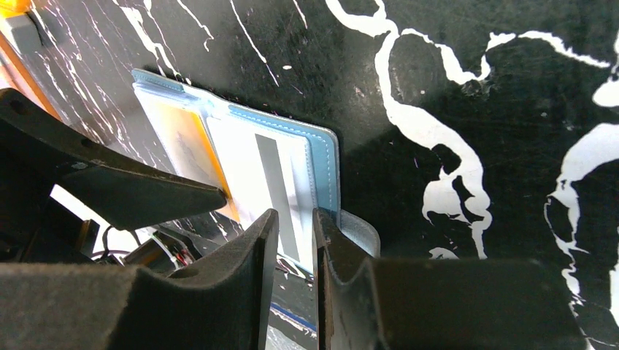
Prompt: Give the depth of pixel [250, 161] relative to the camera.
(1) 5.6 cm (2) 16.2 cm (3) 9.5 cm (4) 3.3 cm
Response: 2

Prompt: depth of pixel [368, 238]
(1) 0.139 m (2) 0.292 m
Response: 1

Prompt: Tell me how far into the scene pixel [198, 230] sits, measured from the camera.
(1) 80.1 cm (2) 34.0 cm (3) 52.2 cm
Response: 2

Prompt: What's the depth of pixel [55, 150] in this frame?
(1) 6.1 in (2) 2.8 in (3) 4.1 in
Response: 1

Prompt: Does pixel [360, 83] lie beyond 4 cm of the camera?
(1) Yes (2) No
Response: 1

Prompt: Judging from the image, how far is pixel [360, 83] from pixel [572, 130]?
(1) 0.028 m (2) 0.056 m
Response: 2

